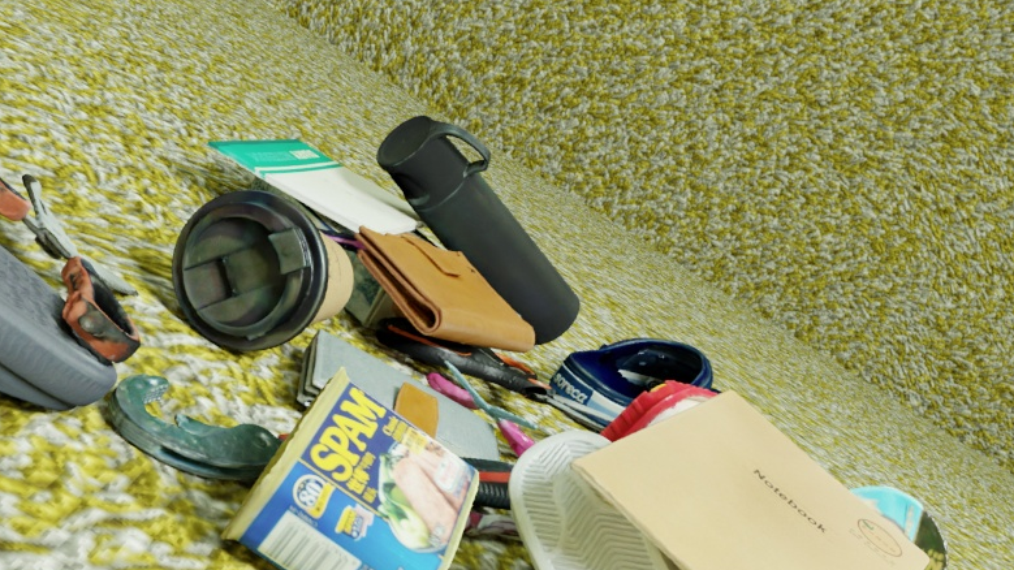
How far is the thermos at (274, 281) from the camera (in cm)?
73.4
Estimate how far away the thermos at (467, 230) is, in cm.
106.7
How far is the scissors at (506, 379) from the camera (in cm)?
88.6
